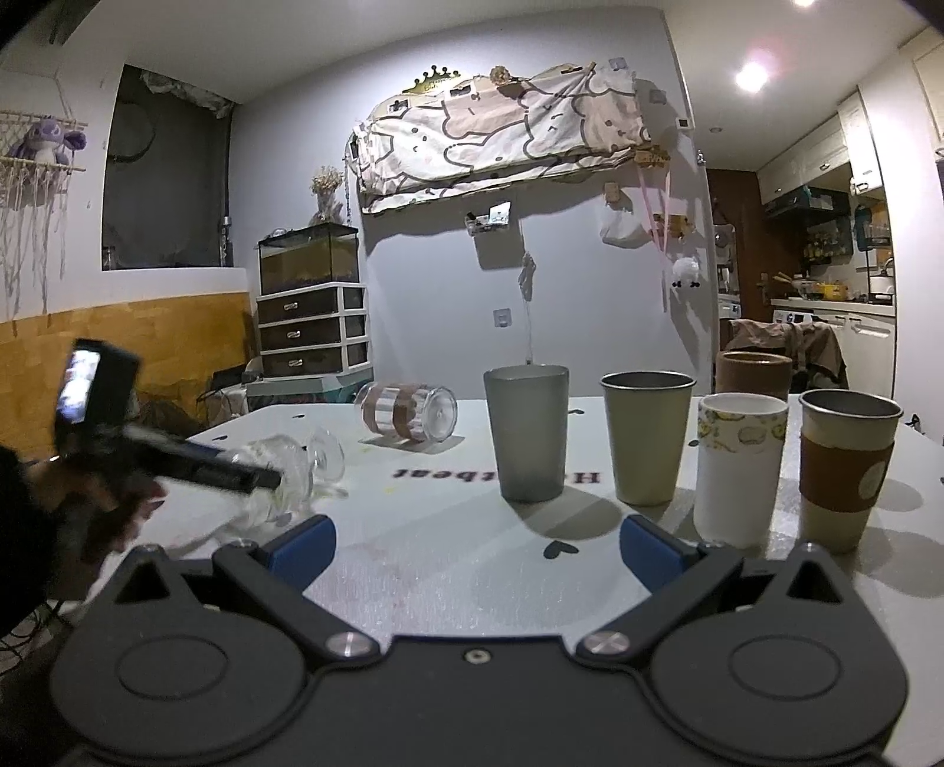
To stop the grey cup at [525, 397] from being pushed sideways into the brown cup at [738, 371], which side of the grey cup at [525, 397] should a stopper go on, left or right, as the camera sees it?
Right.

If you cut the photo vertically between the grey cup at [525, 397] and the brown cup at [738, 371], would the brown cup at [738, 371] be on the right-hand piece?
Yes.

